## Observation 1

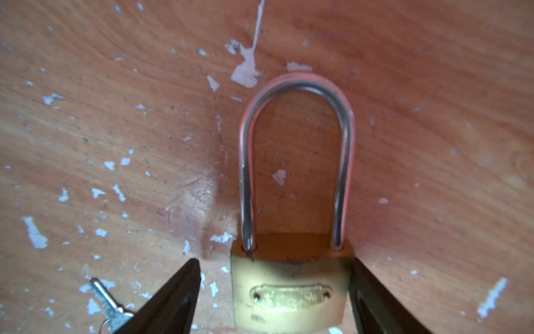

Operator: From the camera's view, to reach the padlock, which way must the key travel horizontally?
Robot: right
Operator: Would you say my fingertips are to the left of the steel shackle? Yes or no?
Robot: yes
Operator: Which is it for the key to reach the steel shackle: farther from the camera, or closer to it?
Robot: closer
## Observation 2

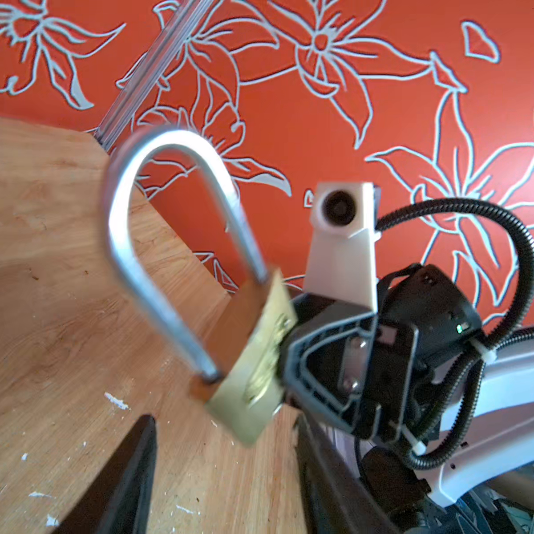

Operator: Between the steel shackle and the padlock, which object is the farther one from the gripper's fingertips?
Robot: steel shackle
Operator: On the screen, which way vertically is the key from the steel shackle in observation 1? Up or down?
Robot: down
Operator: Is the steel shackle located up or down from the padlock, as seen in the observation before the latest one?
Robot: up
